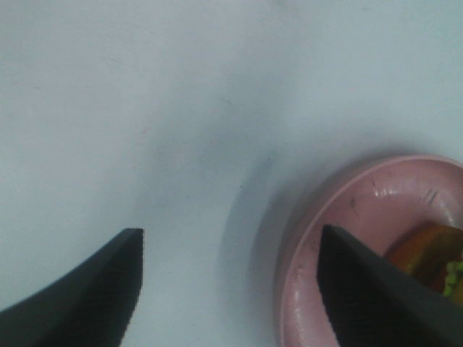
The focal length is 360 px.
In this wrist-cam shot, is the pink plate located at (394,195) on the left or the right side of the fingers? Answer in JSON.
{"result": "right"}

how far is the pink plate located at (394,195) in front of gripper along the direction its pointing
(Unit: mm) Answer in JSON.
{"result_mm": 137}

